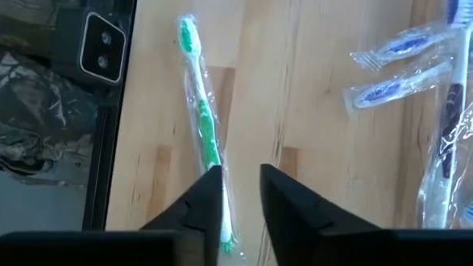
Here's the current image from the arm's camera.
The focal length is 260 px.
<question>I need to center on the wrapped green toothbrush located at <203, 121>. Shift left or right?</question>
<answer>left</answer>
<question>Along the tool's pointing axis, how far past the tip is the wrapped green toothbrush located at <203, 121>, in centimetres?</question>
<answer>9.5 centimetres</answer>
